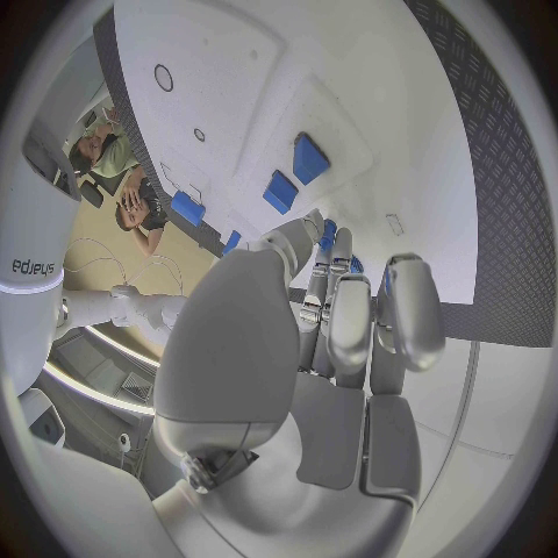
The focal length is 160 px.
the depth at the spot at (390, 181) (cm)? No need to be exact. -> Roughly 8 cm from the viewpoint.
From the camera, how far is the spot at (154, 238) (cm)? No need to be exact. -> That's 113 cm.
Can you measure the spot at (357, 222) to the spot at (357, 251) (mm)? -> ~37 mm
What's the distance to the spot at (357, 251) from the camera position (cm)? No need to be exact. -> Roughly 15 cm from the viewpoint.
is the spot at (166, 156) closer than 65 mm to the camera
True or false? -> false
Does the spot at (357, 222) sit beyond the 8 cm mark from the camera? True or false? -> true
